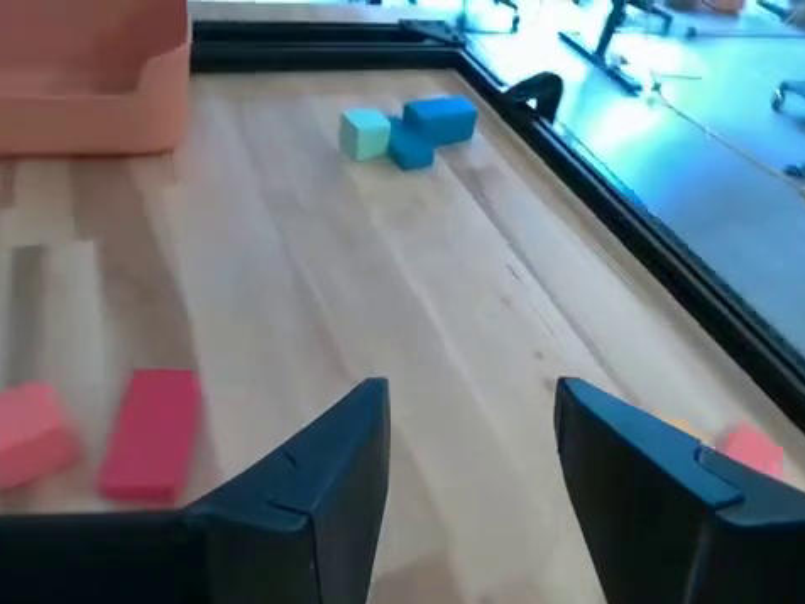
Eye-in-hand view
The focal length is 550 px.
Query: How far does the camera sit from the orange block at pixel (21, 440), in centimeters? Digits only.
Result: 21.6
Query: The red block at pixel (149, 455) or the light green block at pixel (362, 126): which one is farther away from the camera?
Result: light green block
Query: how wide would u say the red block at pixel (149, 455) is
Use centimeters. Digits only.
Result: 3.4
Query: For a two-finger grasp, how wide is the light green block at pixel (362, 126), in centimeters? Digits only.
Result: 4.0
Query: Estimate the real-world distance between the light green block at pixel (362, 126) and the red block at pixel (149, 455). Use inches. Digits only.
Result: 11.6
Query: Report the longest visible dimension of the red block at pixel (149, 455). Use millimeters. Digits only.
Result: 60
